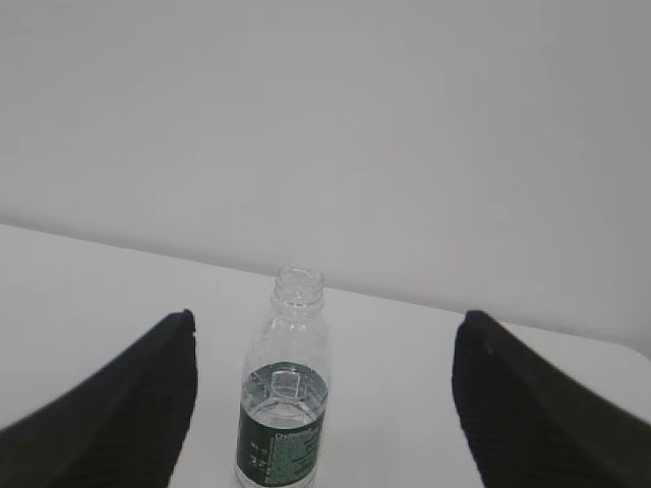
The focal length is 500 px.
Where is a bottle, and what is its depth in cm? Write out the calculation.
Location: (286, 378)
Edge pixels: (243, 373), (330, 380)
Span in the image = √((330 - 243)² + (380 - 373)²) = 87 px
True span ≈ 5.5 cm
Distance from the camera = focal length · true span / span in the image = 500 · 5.5 / 87 = 31.6 cm
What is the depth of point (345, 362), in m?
0.492
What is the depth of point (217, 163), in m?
0.585
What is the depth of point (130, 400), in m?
0.083
